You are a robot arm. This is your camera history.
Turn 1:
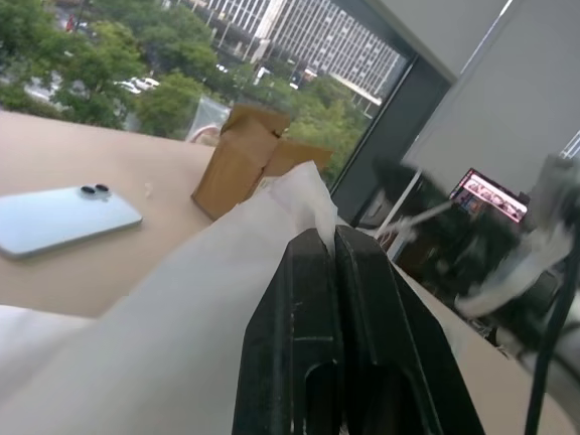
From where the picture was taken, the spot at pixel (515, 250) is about 23cm away.
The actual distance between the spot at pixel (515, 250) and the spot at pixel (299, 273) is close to 20cm.
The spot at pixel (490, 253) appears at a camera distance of 23cm.
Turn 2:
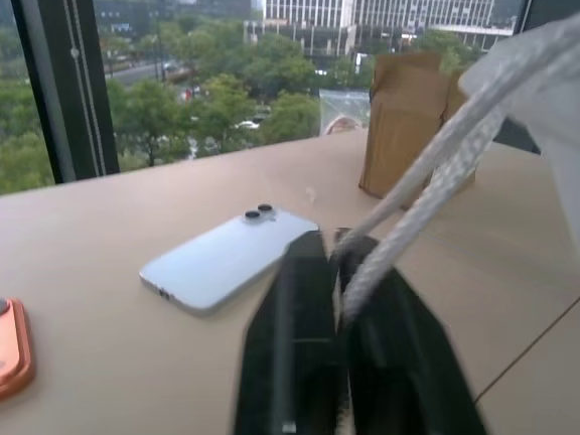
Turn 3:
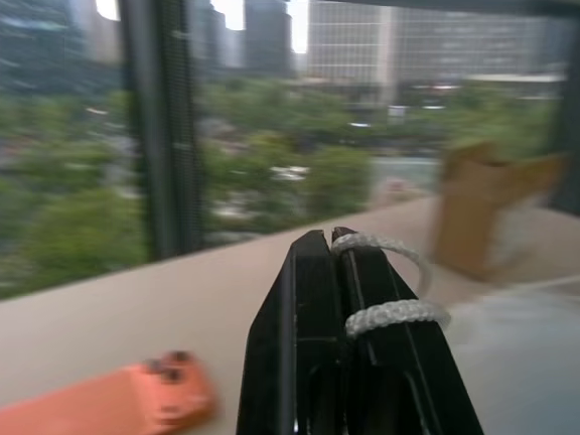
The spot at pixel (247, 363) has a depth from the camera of 6cm.
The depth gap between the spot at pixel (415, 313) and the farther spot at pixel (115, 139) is 79cm.
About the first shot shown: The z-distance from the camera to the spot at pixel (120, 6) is 90cm.
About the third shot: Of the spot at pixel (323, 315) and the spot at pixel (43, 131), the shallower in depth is the spot at pixel (323, 315).
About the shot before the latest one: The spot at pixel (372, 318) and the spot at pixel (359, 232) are 2cm apart.
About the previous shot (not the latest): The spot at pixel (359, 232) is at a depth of 8cm.
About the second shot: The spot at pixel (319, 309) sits 6cm from the camera.
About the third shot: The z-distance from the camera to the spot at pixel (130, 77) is 79cm.
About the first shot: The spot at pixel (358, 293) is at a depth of 7cm.
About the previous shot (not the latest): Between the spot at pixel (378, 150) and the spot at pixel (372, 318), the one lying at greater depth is the spot at pixel (378, 150).
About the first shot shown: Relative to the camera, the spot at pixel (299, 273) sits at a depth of 7cm.
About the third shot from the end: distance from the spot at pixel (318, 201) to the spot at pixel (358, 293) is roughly 4cm
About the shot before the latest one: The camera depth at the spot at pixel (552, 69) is 8cm.
